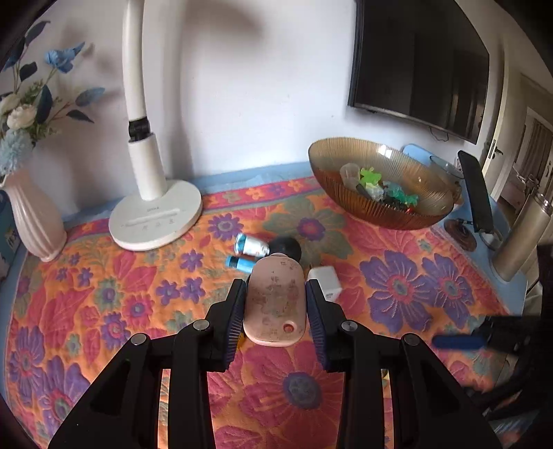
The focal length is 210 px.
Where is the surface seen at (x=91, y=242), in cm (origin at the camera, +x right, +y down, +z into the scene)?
(-27.3, 1.8, 23.1)

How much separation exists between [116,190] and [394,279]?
48.7cm

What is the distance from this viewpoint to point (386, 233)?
0.937 ft

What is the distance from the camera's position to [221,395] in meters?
0.13

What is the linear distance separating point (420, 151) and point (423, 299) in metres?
0.49

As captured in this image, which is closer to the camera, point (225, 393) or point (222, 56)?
point (225, 393)

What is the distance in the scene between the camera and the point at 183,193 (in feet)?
1.01

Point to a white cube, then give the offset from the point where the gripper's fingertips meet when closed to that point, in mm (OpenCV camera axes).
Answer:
(327, 282), offset (50, 13, 61)

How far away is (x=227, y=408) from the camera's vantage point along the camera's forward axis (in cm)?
12.0

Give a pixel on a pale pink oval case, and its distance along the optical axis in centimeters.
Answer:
[275, 304], 11.2 centimeters

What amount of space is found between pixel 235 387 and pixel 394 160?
47.2 cm

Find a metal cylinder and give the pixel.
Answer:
[522,238]

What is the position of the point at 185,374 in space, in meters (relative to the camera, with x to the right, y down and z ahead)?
(-0.028, 0.046, 0.052)

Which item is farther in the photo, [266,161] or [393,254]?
[266,161]

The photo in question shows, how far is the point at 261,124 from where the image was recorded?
1.251 ft

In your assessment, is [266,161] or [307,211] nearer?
[307,211]

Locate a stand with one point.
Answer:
[475, 193]

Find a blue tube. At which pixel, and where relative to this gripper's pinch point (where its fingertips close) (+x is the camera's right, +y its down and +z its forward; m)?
(240, 263), offset (-0.033, -0.002, 0.079)

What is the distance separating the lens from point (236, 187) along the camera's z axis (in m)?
0.35

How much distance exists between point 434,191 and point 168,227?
1.479 ft

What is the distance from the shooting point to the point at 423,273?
0.750ft

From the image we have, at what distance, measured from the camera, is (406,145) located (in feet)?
1.72

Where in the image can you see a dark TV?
[418, 62]
